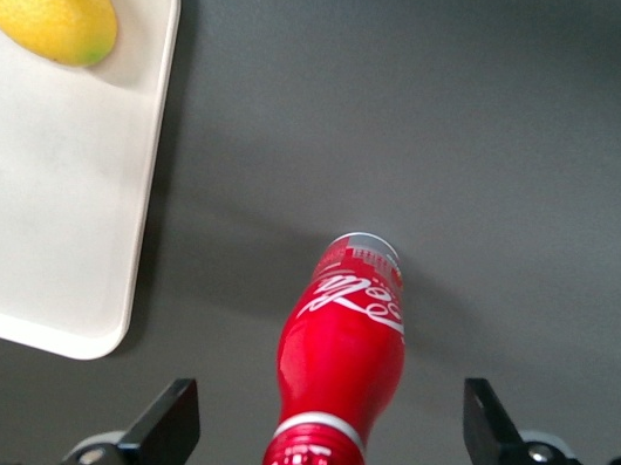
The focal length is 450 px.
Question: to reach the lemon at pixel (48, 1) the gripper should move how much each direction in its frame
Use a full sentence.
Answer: The TCP reaches the lemon at pixel (48, 1) after a tool-frame translation of 13.7 centimetres left, 15.4 centimetres up and 7.9 centimetres forward.

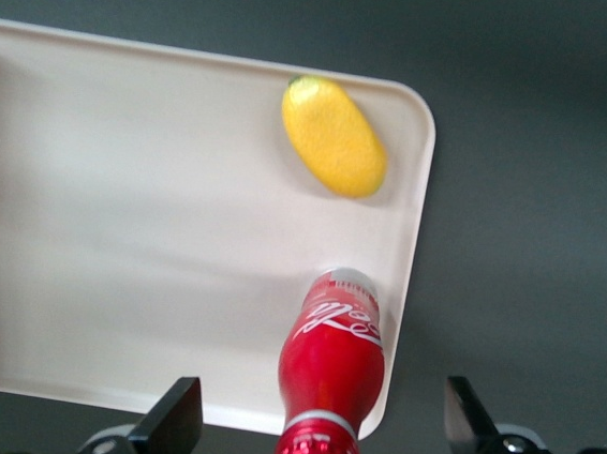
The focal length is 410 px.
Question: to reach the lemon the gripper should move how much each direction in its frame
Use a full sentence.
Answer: The TCP reaches the lemon after a tool-frame translation of 0.3 centimetres right, 10.3 centimetres up and 10.0 centimetres forward.

